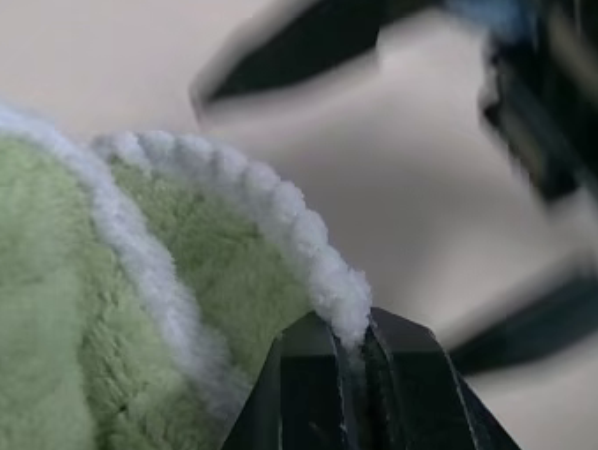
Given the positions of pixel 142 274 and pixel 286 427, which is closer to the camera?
pixel 286 427

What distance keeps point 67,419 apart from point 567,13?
12.4cm

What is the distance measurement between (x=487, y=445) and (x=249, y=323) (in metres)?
0.038

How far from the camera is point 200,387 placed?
3.50 inches

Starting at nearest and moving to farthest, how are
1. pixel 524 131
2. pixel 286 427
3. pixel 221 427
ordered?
pixel 286 427, pixel 221 427, pixel 524 131

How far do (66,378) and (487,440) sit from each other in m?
0.055

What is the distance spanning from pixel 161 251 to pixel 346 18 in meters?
0.097

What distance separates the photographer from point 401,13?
0.175 metres

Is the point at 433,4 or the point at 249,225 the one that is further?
the point at 433,4

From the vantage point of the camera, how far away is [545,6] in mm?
151

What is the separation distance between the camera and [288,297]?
0.299ft

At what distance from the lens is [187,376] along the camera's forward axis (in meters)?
0.090

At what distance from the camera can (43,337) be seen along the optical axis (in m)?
0.090

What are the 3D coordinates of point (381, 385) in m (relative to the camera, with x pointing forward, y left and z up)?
(0.072, -0.009, -0.017)

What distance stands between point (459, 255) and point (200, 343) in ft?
0.490

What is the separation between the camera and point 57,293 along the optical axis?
0.093 m

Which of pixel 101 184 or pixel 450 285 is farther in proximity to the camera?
pixel 450 285

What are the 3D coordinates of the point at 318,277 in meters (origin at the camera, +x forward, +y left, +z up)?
(0.088, -0.002, -0.007)

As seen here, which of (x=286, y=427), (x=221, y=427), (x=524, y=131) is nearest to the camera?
(x=286, y=427)

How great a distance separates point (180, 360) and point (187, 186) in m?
0.027

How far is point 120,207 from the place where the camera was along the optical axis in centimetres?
10.2

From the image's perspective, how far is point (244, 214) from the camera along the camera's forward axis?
99 mm

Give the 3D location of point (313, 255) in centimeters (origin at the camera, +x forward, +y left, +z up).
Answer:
(9.1, -0.2, -0.4)
